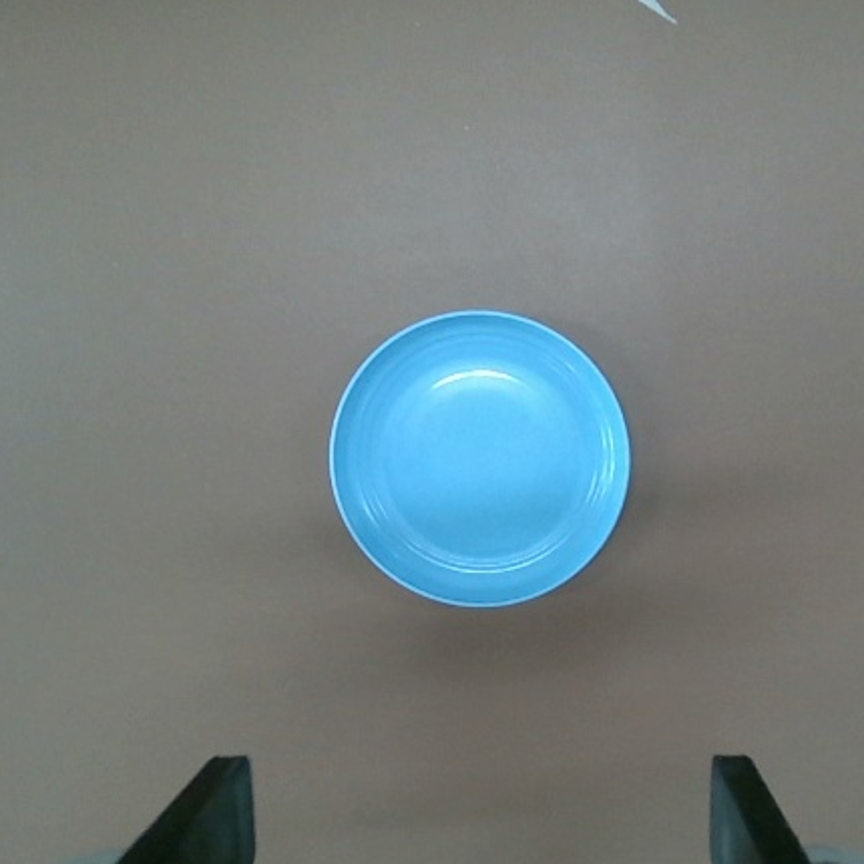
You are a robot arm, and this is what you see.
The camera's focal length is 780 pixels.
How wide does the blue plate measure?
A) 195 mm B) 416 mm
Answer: A)
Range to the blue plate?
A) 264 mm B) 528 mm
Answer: B)
